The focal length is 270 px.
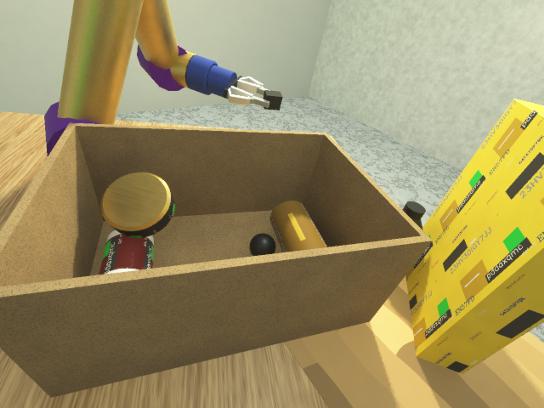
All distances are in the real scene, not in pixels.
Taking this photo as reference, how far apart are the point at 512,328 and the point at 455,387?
0.373ft

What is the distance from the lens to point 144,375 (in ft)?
0.948

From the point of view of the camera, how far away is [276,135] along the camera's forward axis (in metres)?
0.436

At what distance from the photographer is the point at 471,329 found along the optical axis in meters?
0.300

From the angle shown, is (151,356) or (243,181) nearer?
(151,356)

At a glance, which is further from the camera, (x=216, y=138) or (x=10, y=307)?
(x=216, y=138)

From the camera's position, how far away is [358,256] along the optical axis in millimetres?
259

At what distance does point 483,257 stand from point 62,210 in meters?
0.463

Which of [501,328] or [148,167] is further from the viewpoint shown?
[148,167]

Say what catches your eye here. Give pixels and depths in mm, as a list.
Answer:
- block (273,99): 565 mm
- can (138,205): 338 mm
- ball (262,245): 411 mm

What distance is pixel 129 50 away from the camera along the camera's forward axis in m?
0.376

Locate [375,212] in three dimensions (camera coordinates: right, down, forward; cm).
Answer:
(13.6, 1.1, 35.1)

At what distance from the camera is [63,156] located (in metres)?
0.302

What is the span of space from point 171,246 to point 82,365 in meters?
0.201

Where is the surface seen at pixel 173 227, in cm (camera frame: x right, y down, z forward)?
(-16.9, 4.0, 46.1)

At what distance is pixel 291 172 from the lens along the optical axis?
0.494 m

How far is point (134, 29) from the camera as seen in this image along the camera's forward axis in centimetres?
36.5

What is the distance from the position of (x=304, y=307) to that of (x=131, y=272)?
184mm
